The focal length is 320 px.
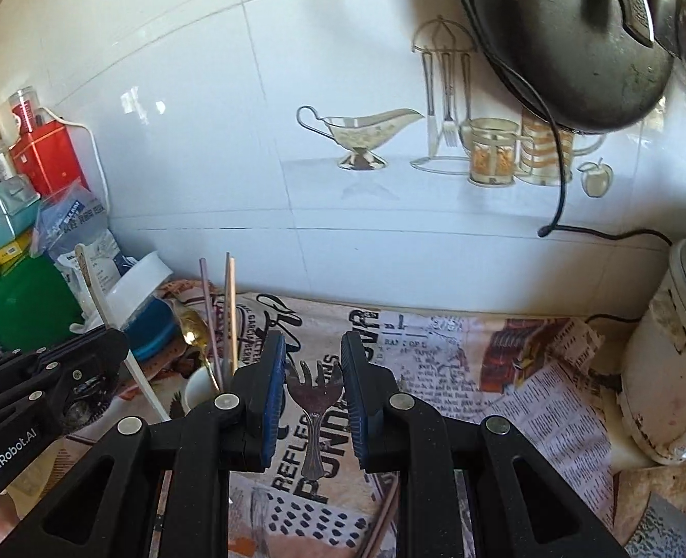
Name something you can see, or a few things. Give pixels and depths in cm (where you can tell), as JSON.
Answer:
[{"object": "tiled wall", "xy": [215, 129], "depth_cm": 33.8}, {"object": "flat metal fork", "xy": [315, 399]}]

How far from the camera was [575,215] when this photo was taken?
0.982ft

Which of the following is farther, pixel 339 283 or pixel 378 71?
pixel 339 283

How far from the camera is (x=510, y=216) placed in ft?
1.08

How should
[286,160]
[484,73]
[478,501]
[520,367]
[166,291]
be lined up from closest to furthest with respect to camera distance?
[478,501]
[484,73]
[286,160]
[520,367]
[166,291]

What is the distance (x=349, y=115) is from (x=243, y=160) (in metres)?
0.15

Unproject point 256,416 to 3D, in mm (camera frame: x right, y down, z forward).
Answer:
(-21, 34, 71)

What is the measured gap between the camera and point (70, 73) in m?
0.29

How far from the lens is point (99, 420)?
0.37 m

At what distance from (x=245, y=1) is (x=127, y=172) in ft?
1.11

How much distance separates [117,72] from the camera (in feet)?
0.96

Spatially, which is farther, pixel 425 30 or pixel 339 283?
pixel 339 283

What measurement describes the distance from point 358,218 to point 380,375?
0.30m

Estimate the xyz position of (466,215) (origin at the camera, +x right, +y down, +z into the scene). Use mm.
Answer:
(144, -71, 342)

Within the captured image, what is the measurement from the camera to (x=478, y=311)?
0.43 metres

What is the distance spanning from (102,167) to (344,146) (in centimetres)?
43.3

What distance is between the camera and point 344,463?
33.1 cm

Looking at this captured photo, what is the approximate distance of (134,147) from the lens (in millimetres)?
375
